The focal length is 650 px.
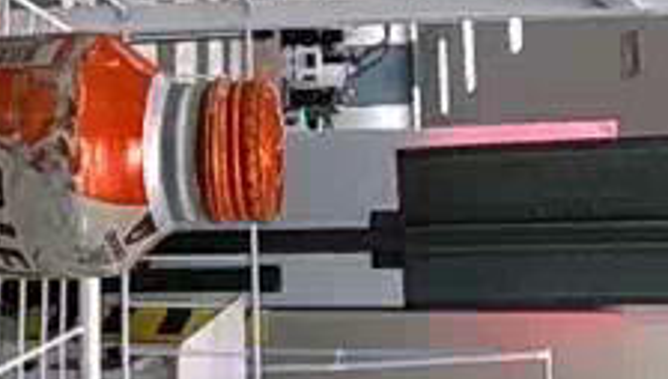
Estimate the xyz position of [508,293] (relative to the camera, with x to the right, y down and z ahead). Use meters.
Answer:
(0.332, 0.200, 1.324)

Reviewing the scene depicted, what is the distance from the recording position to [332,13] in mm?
364

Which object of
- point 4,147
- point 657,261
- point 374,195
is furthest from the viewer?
point 374,195

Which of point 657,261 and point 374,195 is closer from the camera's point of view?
point 657,261

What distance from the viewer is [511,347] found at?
198.7cm

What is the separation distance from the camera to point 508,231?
4.168ft

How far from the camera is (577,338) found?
1.985m

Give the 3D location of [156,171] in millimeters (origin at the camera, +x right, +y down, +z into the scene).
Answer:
(-42, -4, 150)

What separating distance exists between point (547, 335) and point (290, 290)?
2.470ft

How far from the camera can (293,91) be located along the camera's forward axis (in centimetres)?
800.0

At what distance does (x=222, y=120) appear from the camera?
0.498 feet

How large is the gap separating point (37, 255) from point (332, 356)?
192.0cm

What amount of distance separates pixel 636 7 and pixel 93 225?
0.322m

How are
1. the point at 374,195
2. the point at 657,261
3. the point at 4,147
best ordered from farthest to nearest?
the point at 374,195, the point at 657,261, the point at 4,147

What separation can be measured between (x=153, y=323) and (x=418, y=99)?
648.5 cm

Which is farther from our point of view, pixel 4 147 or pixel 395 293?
pixel 395 293

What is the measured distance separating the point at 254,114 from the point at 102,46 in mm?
41

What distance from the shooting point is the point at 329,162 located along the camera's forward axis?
2.001m

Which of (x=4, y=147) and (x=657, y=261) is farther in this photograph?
(x=657, y=261)

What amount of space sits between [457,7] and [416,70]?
25.706 ft

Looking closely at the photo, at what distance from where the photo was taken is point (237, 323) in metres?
1.454

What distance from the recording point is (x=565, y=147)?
51.57 inches

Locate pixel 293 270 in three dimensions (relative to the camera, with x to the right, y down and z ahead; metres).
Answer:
(-0.130, 0.246, 2.013)
